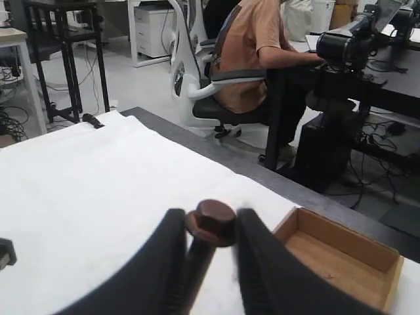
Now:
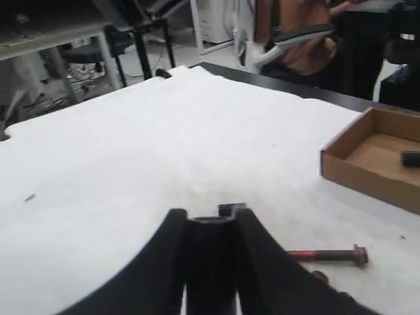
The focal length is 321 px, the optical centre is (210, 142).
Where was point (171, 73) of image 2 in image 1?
[101, 121]
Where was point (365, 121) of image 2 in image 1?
[290, 222]
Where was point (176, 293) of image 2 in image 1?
on the gripper
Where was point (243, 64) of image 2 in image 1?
[178, 94]
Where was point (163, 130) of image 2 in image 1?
[84, 206]
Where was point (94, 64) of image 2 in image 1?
[10, 68]
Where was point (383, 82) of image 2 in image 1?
[304, 126]
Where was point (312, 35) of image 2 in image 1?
[245, 80]
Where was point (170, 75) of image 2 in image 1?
[100, 124]
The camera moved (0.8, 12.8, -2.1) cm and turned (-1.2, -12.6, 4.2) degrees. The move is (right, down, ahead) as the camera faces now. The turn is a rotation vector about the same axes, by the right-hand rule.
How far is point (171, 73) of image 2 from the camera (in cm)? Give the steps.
Same point in image 1: (101, 121)
Lens distortion: small
Corrected for the turn = (101, 121) rotated by (1.2, 12.6, -4.2) degrees = (174, 121)
Disparity in y = 121 - 73 = 48 px
Pixels from centre = 121 - 142 = -21 px
Depth = (focal length * move down - pixels from centre * move ahead) / disparity = (321 * 12.8 - (-21) * (-2.1)) / 48 = (4108.8 - 44.1) / 48 = 4064.7 / 48 = 84.7 cm
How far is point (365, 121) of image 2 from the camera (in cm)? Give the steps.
Same point in image 1: (290, 222)
Lens distortion: small
Corrected for the turn = (290, 222) rotated by (1.2, 12.6, -4.2) degrees = (376, 212)
Disparity in y = 212 - 121 = 91 px
Pixels from centre = 212 - 142 = 70 px
Depth = (focal length * move down - pixels from centre * move ahead) / disparity = (321 * 12.8 - 70 * (-2.1)) / 91 = (4108.8 - (-147)) / 91 = 4255.8 / 91 = 46.8 cm
